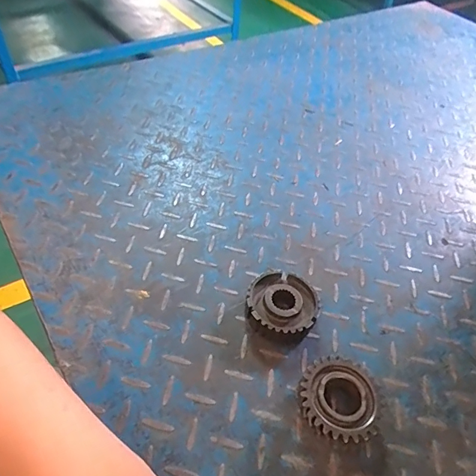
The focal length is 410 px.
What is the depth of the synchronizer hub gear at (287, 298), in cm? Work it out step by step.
Opposite edges: (246, 302), (319, 302)
Real size ≈ 7.2 cm
Apparent size = 319 - 246 = 73 px
Distance from the camera = focal length × real size / apparent size = 410 × 7.2 / 73 = 40.4 cm
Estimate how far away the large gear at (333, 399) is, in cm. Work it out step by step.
Opposite edges: (337, 355), (336, 439)
Real size ≈ 6.8 cm
Apparent size = √((337 - 336)² + (439 - 355)²) = 84 px
Distance from the camera = focal length × real size / apparent size = 410 × 6.8 / 84 = 33.2 cm
